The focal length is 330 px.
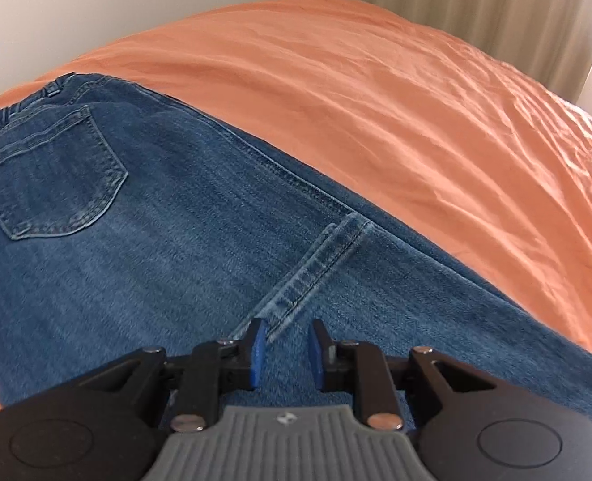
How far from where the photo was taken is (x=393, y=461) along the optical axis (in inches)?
1.77

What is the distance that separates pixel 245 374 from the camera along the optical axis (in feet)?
0.287

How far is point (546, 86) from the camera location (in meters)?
0.931

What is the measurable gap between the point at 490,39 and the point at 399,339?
1.356 metres

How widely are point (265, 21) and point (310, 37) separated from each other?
128 millimetres

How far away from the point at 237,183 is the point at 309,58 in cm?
30.1

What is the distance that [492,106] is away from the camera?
43.6cm

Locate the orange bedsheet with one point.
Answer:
(426, 102)

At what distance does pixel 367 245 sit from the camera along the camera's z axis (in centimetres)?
23.5

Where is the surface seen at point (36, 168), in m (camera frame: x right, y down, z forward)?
(-0.232, -0.066, 0.226)

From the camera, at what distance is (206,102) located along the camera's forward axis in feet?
1.125

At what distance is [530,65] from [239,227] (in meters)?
1.371

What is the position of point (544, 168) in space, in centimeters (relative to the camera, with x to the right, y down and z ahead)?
(33.9, -10.0, 35.3)

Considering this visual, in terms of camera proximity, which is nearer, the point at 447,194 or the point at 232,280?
the point at 232,280

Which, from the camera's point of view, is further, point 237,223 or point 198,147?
point 198,147

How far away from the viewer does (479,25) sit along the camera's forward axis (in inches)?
37.62

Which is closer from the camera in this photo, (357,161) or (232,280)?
(232,280)

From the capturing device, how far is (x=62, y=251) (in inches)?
7.54
